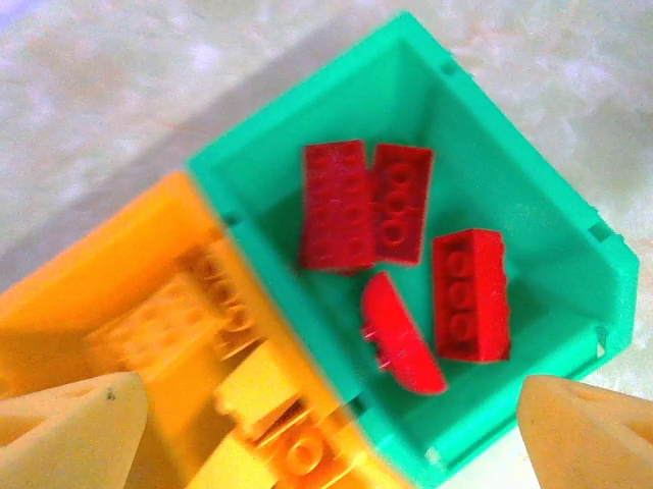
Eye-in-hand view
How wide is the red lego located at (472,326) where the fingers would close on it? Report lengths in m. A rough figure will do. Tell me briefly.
Width-wise, the red lego located at (472,326) comes in at 0.03 meters.

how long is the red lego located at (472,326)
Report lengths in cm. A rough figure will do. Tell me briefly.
Along its longest axis, the red lego located at (472,326) measures 6 centimeters.

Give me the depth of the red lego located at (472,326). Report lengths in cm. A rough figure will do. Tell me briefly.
Measured from the camera, the red lego located at (472,326) is 19 centimeters away.

